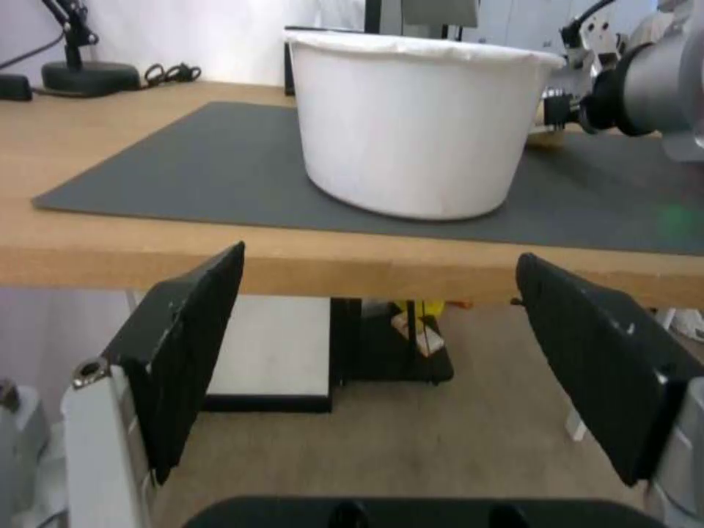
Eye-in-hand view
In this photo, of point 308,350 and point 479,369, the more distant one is point 479,369.
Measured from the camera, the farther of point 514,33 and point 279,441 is point 514,33.
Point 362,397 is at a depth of 1239 millimetres.
